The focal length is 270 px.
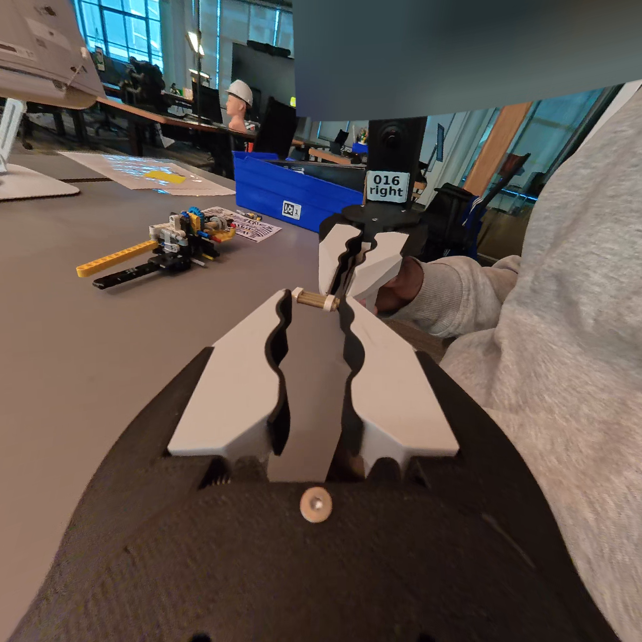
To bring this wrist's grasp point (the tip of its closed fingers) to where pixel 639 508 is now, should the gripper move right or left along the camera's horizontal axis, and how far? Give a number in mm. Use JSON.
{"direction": "right", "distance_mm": 128}

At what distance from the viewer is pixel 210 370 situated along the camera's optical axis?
0.085m

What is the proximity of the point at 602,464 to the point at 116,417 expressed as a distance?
262mm

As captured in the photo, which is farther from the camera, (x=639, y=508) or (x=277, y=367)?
(x=639, y=508)

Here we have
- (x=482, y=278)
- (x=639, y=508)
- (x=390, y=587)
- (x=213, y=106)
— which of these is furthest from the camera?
(x=213, y=106)

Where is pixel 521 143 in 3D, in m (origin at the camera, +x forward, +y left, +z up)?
(4.386, -3.264, 2.889)

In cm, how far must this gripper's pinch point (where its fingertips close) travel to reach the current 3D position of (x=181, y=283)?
22.5

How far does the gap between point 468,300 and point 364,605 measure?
32.0 cm

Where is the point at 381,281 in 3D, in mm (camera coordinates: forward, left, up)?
(183, -41, 27)

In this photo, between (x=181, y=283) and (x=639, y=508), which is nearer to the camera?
(x=639, y=508)

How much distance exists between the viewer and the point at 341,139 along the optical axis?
13.732ft

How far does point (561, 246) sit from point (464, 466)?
0.223 metres

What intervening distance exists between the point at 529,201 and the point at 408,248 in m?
5.407

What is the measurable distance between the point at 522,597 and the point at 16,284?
0.372m

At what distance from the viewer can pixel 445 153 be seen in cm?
487.8

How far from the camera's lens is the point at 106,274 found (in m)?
0.287

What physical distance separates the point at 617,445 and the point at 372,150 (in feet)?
0.826

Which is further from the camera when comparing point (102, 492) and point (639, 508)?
point (639, 508)

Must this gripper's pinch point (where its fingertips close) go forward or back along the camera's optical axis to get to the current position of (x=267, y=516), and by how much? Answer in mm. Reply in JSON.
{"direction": "back", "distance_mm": 104}

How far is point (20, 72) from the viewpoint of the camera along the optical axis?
32.2 centimetres

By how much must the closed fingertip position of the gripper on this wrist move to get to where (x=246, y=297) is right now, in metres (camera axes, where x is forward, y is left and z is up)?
(0.165, 0.087, 0.013)

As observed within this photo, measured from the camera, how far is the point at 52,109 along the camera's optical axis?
3.237 meters

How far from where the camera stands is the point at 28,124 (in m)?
3.137

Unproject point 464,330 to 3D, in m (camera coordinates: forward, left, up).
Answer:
(0.323, -0.172, -0.011)

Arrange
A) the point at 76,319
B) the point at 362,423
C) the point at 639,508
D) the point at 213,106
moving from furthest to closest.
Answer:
1. the point at 213,106
2. the point at 76,319
3. the point at 639,508
4. the point at 362,423

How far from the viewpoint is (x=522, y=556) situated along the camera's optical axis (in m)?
0.047

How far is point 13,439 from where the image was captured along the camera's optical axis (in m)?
0.147
